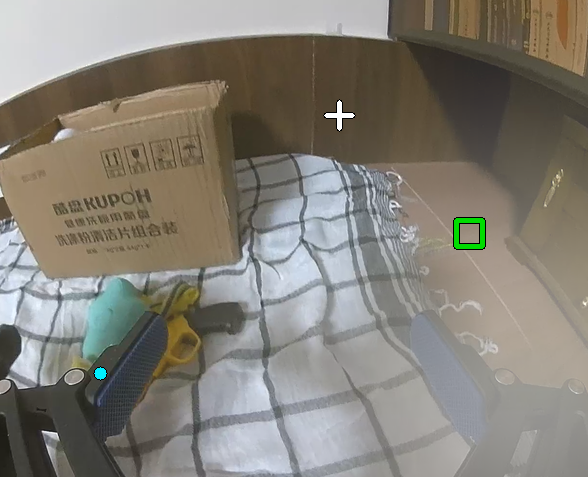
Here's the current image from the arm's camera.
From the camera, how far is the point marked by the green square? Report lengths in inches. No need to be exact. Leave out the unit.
13
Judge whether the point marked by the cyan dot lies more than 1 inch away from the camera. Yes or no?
yes
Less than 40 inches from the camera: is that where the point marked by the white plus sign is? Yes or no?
yes
